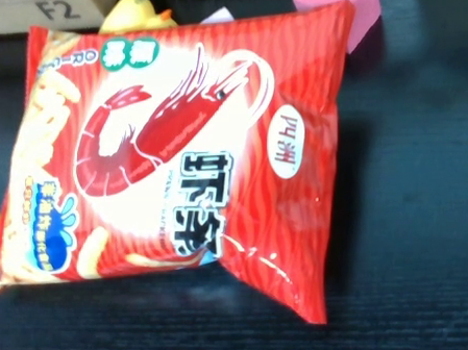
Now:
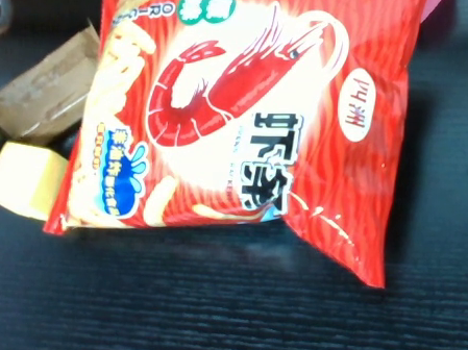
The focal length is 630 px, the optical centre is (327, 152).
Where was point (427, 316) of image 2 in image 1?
[373, 347]
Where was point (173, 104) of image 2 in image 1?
[101, 153]
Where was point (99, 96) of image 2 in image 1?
[25, 148]
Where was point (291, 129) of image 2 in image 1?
[221, 171]
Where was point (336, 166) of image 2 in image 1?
[268, 204]
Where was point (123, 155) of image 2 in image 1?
[52, 208]
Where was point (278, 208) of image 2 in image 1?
[213, 252]
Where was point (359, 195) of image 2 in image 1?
[294, 232]
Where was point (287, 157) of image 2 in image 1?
[218, 200]
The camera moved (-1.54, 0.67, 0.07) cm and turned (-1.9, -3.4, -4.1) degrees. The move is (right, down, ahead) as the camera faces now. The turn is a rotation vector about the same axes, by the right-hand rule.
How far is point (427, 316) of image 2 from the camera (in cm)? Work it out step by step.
Same point in image 1: (373, 347)
Lens distortion: small
Without the rotation = (373, 347) rotated by (1.9, 3.4, 4.1) degrees = (397, 329)
Parallax in x = 397 - 427 = -30 px
Pixels from centre = 397 - 327 = 70 px
Depth = (focal length * move right - pixels from centre * move ahead) / parallax = (630 * (-1.54) - 70 * 0.07) / (-30) = (-970.2 - 4.9) / (-30) = -975.1 / (-30) = 32.5 cm
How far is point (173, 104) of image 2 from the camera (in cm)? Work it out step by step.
Same point in image 1: (101, 153)
Lens distortion: small
Without the rotation = (101, 153) rotated by (1.9, 3.4, 4.1) degrees = (143, 118)
Parallax in x = 143 - 173 = -30 px
Pixels from centre = 143 - 327 = -184 px
Depth = (focal length * move right - pixels from centre * move ahead) / parallax = (630 * (-1.54) - (-184) * 0.07) / (-30) = (-970.2 - (-12.88)) / (-30) = -957.32 / (-30) = 31.9 cm
